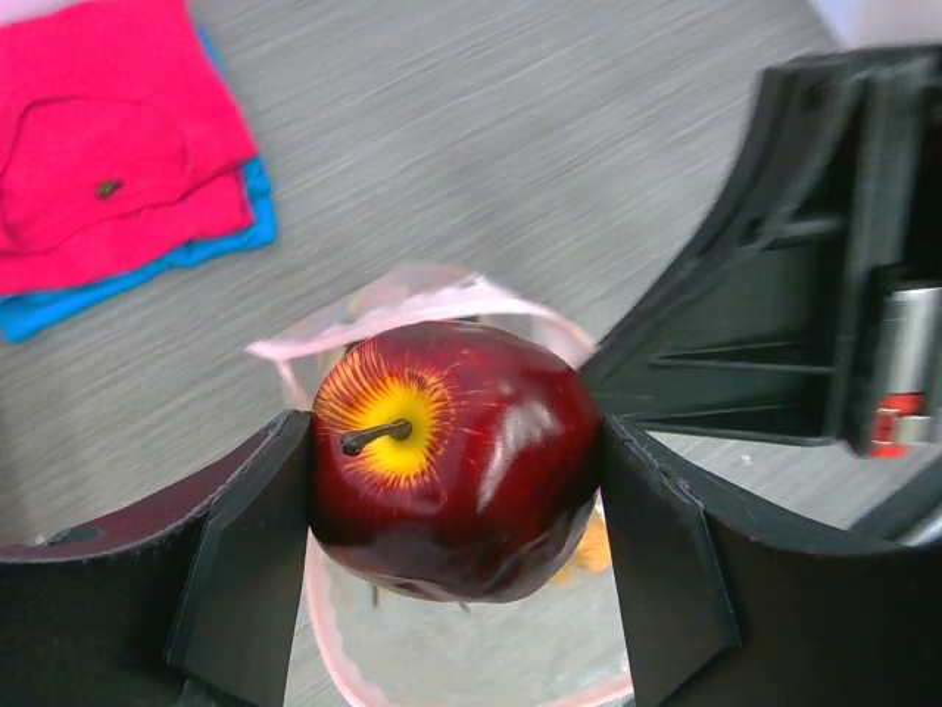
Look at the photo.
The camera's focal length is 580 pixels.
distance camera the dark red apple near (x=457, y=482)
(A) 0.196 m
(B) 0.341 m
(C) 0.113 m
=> C
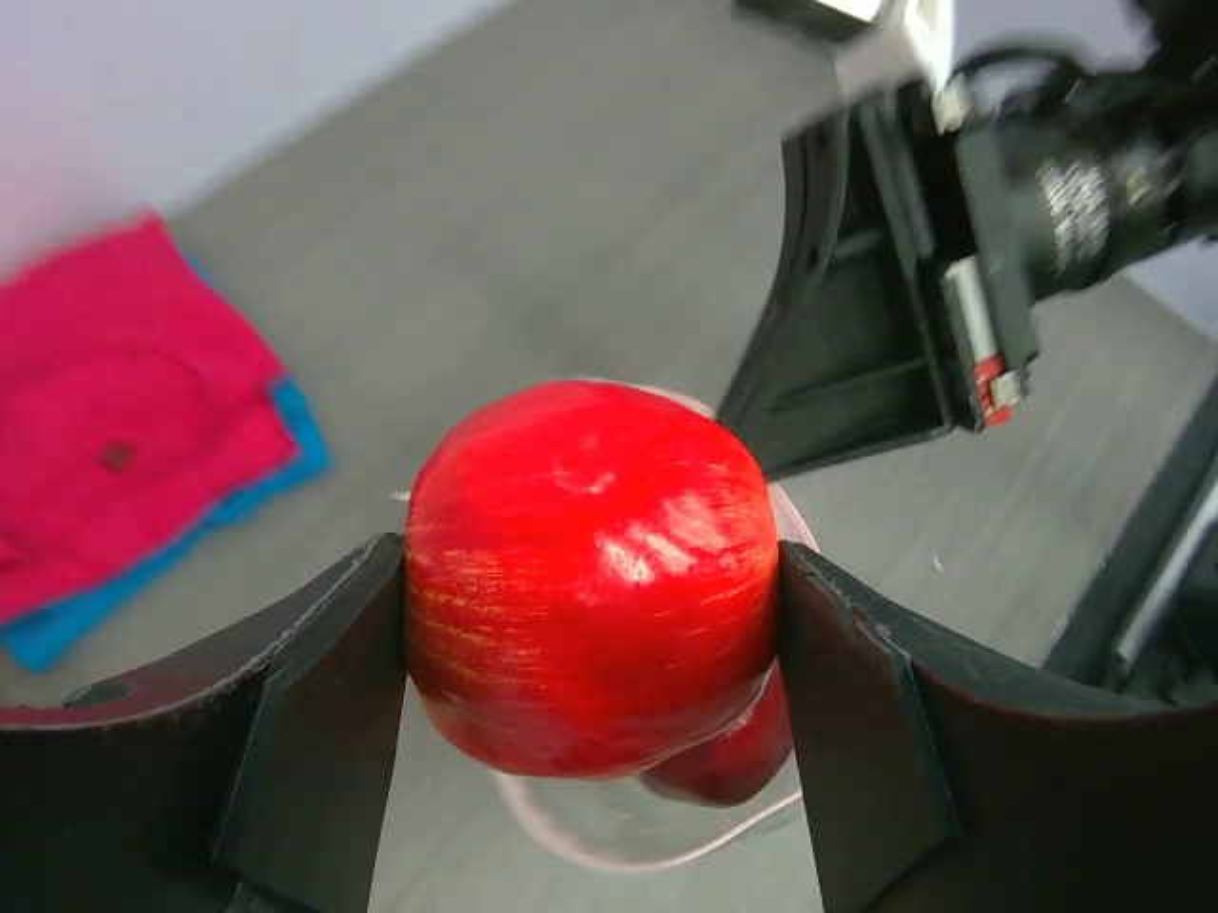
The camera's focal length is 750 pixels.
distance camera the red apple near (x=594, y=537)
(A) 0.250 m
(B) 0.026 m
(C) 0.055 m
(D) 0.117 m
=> D
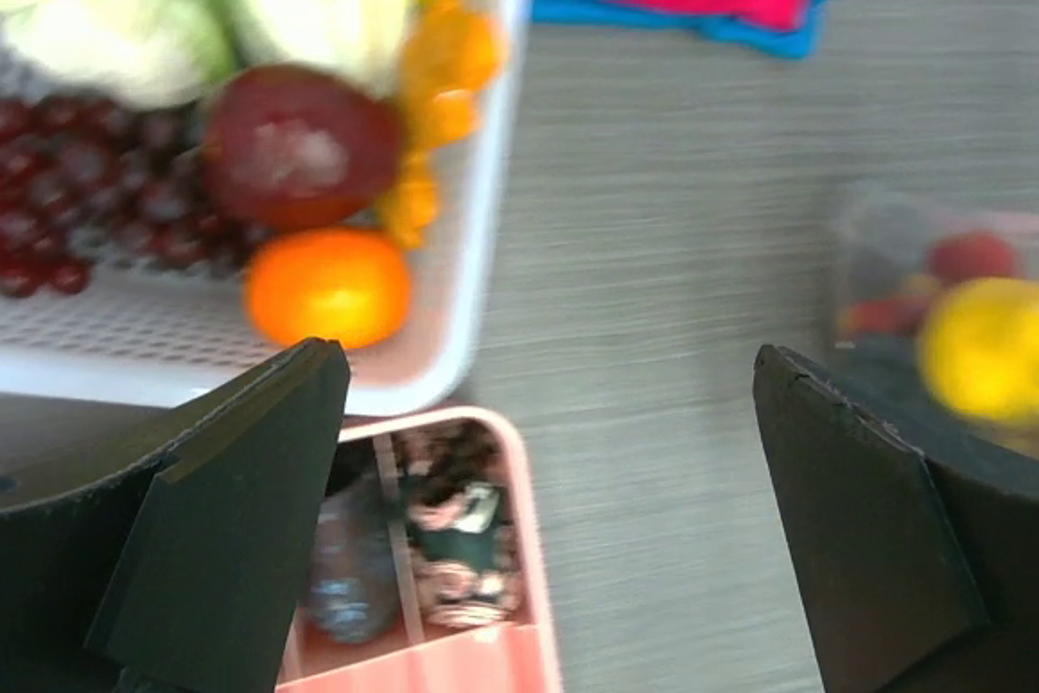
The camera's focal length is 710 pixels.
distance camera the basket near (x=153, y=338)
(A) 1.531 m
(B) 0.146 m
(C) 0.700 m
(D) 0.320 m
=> D
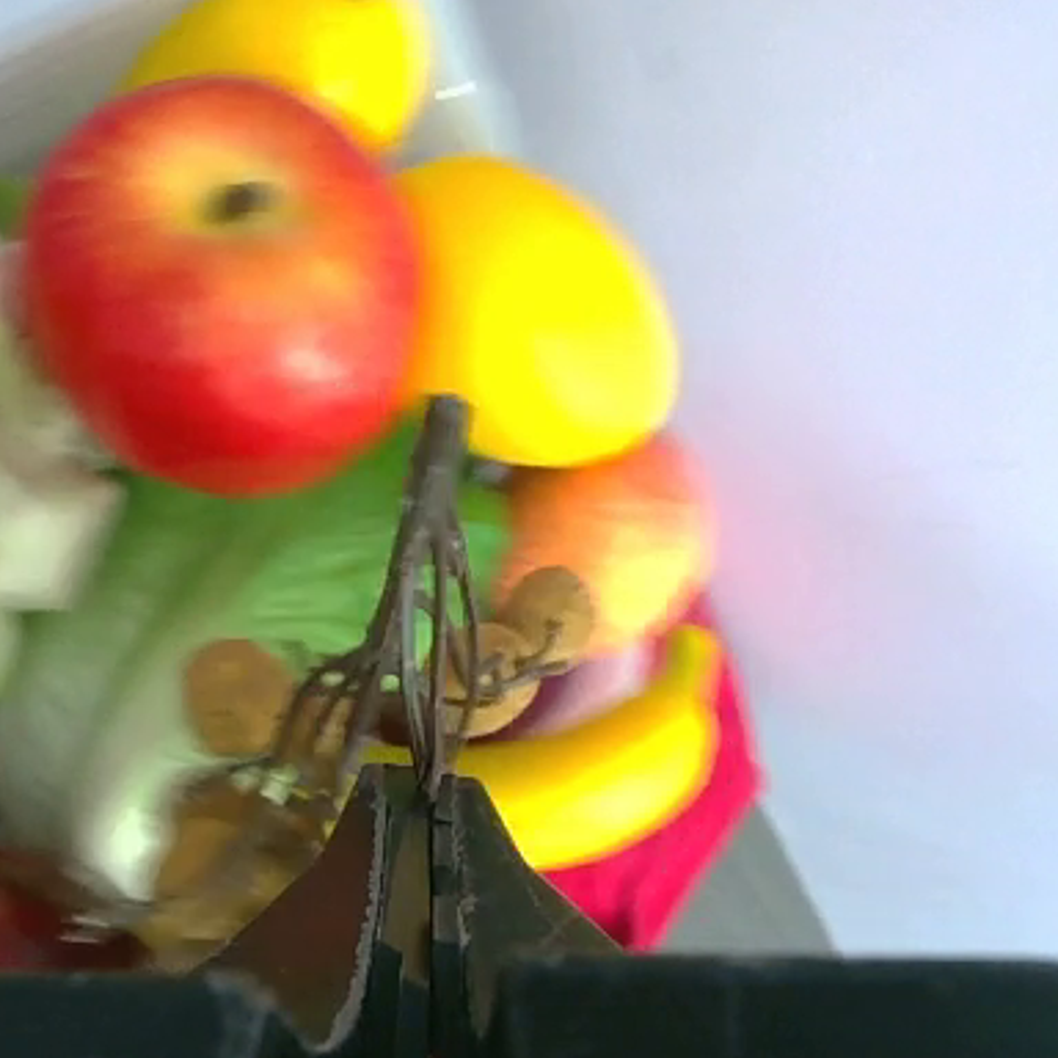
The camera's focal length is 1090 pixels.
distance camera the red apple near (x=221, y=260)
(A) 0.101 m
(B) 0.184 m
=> B
